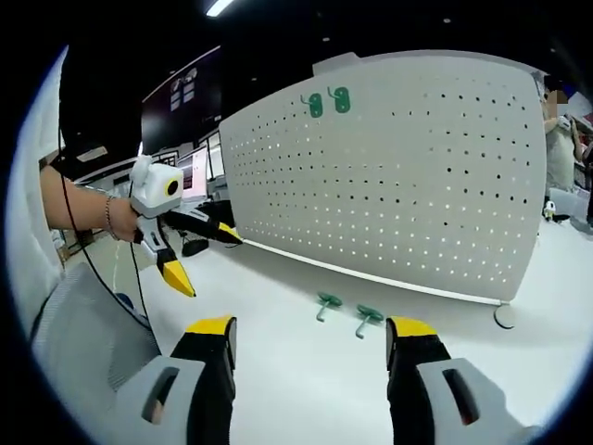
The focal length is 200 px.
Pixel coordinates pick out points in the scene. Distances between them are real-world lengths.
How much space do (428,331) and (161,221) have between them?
327mm

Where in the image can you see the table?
(278, 370)

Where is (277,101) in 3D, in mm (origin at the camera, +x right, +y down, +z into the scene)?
(-61, -253, 333)

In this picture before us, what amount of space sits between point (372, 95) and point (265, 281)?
1.273 ft

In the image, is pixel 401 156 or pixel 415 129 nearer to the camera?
pixel 415 129

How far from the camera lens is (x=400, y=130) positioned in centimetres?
22.8

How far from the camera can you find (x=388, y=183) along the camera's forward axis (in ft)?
0.884

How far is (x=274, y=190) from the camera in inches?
16.77

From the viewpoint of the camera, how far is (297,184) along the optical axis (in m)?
0.379

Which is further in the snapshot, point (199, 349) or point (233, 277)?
point (233, 277)

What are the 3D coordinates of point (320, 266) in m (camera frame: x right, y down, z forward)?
(0.027, 0.085, 0.417)

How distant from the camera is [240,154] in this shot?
0.460 meters

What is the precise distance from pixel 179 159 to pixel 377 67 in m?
1.035

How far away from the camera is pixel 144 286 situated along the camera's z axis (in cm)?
37.0

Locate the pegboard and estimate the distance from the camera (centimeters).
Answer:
[408, 176], 24.7 centimeters

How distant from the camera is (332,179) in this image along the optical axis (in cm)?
32.8

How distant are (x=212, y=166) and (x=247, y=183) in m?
4.767

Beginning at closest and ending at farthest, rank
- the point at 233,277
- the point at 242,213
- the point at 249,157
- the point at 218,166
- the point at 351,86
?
the point at 351,86, the point at 233,277, the point at 249,157, the point at 242,213, the point at 218,166

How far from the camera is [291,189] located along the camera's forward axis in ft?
1.292
